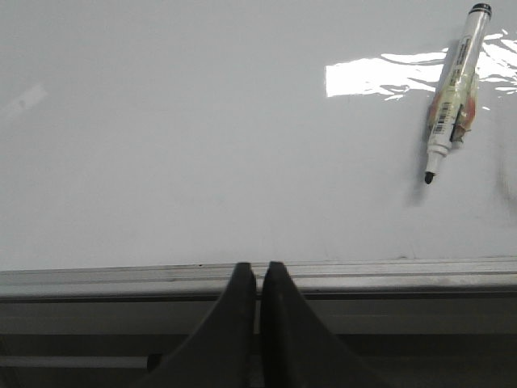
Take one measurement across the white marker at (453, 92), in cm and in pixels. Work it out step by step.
Real size ≈ 2.5 cm
Endpoints: (441, 89), (475, 98)
Size in pixels = √((475 − 441)² + (98 − 89)²) = 35 px
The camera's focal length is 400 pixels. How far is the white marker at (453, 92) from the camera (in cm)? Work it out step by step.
Distance from the camera = focal length × real size ÷ size in pixels = 400 × 2.5 ÷ 35 = 28.6 cm
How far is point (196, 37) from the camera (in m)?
0.340
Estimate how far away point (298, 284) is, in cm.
27.4
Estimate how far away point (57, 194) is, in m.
0.314
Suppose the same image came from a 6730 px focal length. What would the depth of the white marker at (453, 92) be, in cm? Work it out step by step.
Distance from the camera = focal length × real size ÷ size in pixels = 6730 × 2.5 ÷ 35 = 480.7 cm
